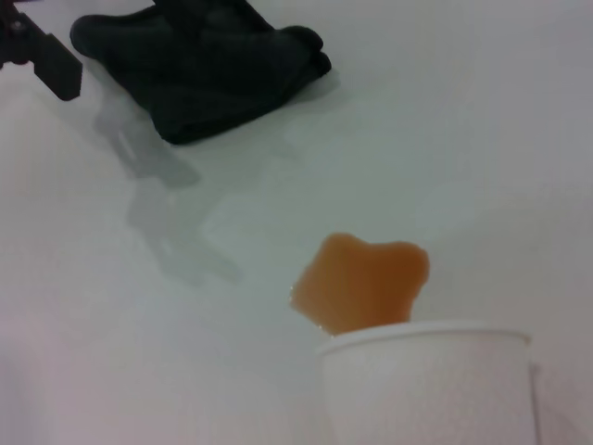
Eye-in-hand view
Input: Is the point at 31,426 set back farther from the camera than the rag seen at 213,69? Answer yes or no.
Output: No
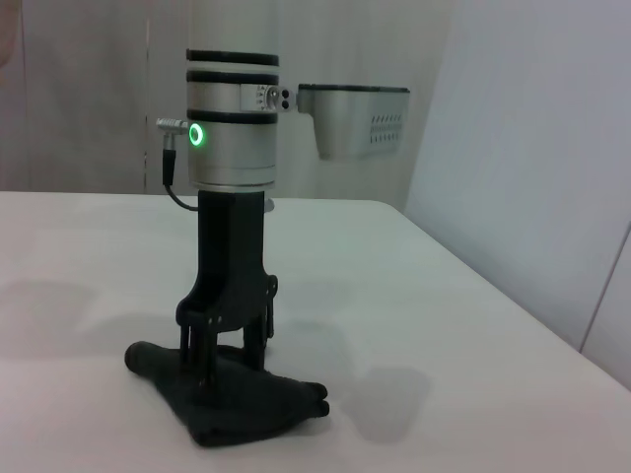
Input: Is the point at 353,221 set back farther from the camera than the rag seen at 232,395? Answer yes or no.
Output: Yes
